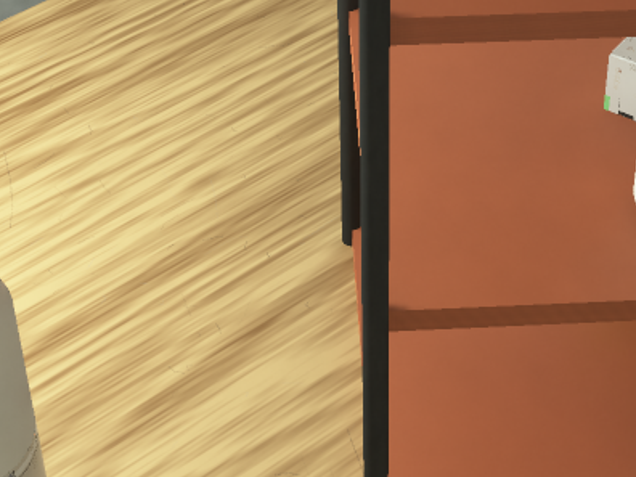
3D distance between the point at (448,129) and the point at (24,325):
333 mm.
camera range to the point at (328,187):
1284 mm.
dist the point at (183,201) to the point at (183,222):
22 mm.
